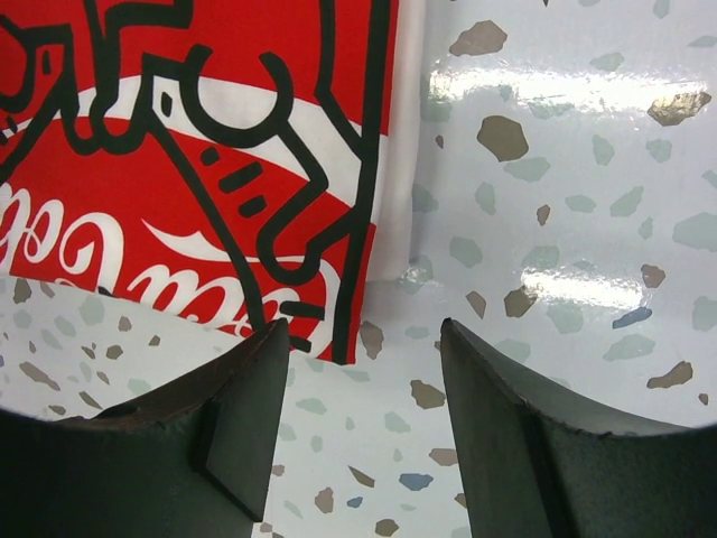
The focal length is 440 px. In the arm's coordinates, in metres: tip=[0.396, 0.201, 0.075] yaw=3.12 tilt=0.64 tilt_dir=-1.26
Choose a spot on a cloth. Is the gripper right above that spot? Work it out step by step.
Cloth: at (195, 150)
Where the gripper would land: (394, 280)
Error right in the picture ≈ -0.076 m
Error up in the picture ≈ 0.058 m
Picture right, in the arm's axes = (cos(yaw), sin(yaw)) = (cos(3.12), sin(3.12)) = (-1.000, 0.022)
Picture up, in the arm's axes = (-sin(yaw), cos(yaw)) = (-0.022, -1.000)
Move = error right × picture right + error up × picture up = -0.076 × (-1.000, 0.022) + 0.058 × (-0.022, -1.000) = (0.075, -0.060) m
Target = tip + move = (0.396, 0.201) + (0.075, -0.060) = (0.471, 0.141) m
Distance to move = √(0.075² + (-0.060)²) = 0.096 m
Lined up (within 0.02 m)? 0.096 ≥ 0.02, so no
